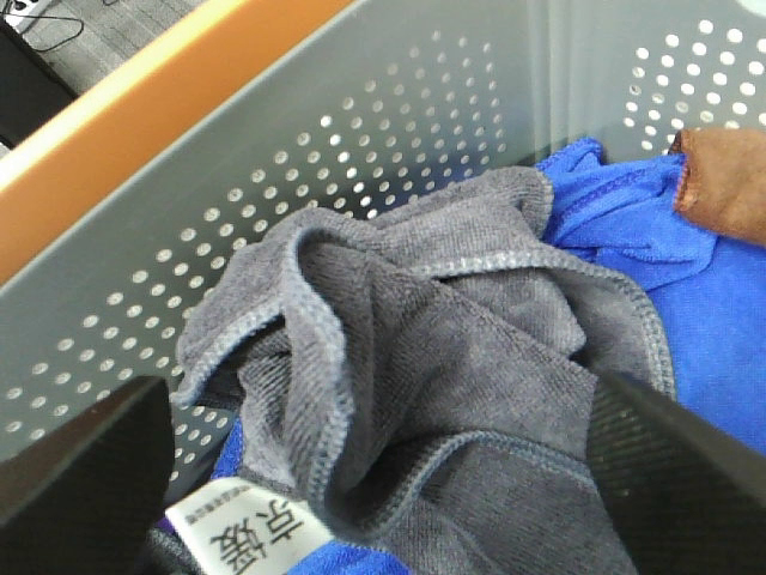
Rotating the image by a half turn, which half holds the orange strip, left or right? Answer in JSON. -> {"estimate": "right"}
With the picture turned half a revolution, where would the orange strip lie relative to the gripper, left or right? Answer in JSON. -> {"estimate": "right"}
